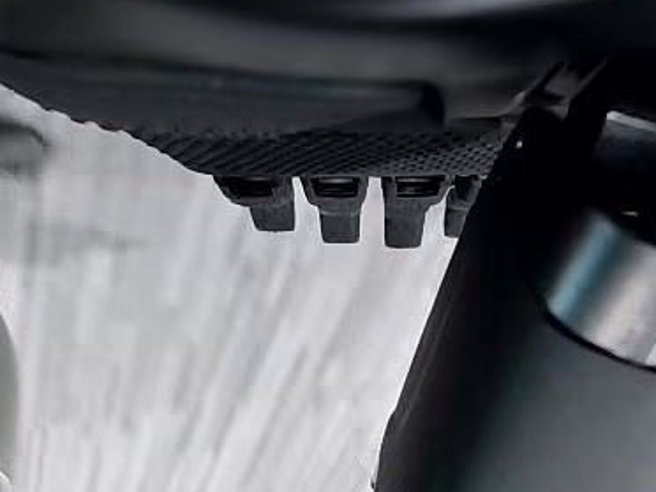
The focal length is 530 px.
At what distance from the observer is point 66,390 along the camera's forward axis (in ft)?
2.957

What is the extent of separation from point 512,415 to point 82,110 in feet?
0.206

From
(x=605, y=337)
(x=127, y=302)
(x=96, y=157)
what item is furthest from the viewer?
(x=127, y=302)

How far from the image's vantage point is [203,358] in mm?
1009

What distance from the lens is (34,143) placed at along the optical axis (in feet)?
2.152

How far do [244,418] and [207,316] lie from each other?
0.357 m

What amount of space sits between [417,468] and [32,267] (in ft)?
2.590

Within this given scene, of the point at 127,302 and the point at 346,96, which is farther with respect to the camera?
the point at 127,302

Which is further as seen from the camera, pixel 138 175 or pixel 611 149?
pixel 138 175

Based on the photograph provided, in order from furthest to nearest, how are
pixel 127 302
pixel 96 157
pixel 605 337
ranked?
1. pixel 127 302
2. pixel 96 157
3. pixel 605 337

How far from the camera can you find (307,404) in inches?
50.45

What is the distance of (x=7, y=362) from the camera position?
1.016 feet

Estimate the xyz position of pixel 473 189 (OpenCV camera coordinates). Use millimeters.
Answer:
(41, -16, 148)

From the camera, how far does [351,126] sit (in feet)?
0.225

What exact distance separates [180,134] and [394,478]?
0.191 feet

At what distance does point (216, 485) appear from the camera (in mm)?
1303

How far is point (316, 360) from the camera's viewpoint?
118.3 centimetres

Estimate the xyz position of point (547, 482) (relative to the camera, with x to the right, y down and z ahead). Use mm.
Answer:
(25, 27, 58)

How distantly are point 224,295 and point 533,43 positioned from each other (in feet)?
2.989

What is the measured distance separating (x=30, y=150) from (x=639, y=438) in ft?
2.374

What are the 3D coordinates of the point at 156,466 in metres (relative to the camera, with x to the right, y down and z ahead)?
(-0.361, 0.467, 1.133)

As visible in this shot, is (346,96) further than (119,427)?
No

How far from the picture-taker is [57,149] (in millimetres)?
672
